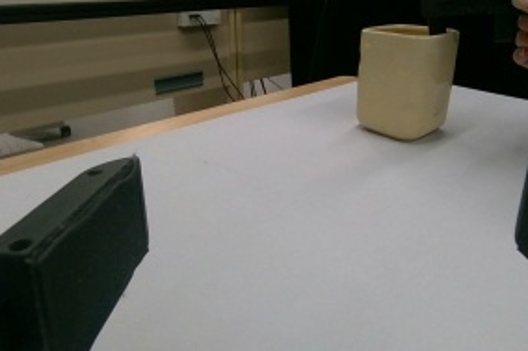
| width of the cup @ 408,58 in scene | 4 in. |
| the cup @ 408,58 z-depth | 15 in. |
